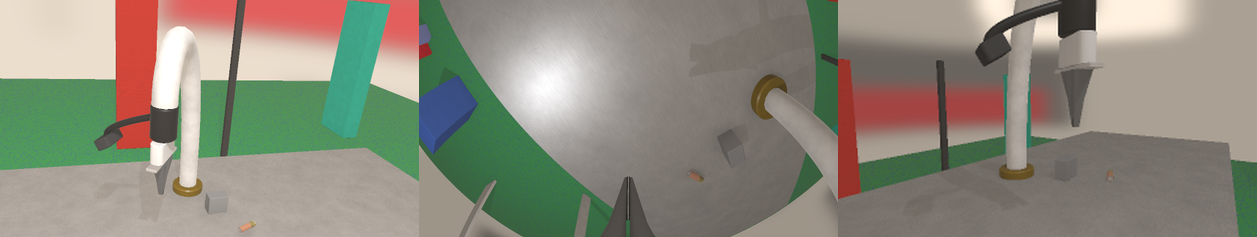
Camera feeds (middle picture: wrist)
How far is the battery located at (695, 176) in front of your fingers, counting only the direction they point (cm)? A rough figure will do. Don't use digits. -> fourteen centimetres
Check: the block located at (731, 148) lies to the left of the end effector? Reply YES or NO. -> NO
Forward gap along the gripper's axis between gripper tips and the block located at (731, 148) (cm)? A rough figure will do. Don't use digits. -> eleven centimetres
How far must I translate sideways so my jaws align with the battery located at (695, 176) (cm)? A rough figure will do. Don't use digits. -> fifteen centimetres to the right
